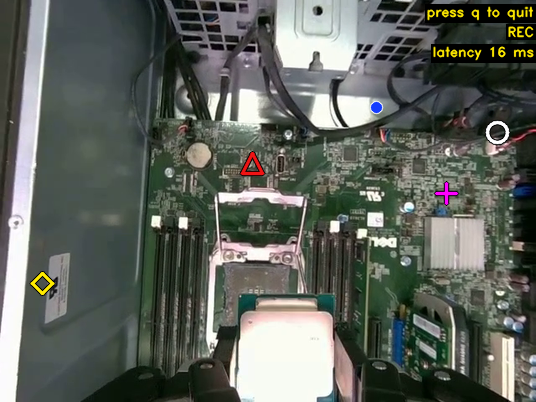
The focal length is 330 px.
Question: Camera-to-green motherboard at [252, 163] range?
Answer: about 10.7 in

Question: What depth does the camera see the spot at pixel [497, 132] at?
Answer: about 10.8 in

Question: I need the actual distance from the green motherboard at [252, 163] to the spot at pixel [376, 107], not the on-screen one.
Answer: about 4.8 in

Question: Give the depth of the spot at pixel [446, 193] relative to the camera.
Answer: about 10.8 in

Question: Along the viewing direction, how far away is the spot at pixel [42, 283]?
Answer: about 5.6 in

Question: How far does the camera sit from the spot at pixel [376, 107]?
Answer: about 11.4 in

